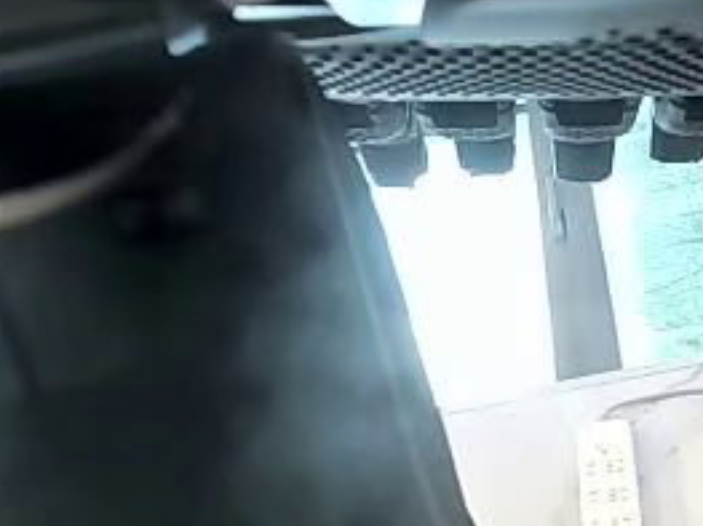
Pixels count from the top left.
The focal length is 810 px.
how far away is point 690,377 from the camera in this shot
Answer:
1.018 metres.
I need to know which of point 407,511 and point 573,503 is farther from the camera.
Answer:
Point 573,503 lies farther out.
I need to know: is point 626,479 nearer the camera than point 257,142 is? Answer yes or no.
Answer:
no
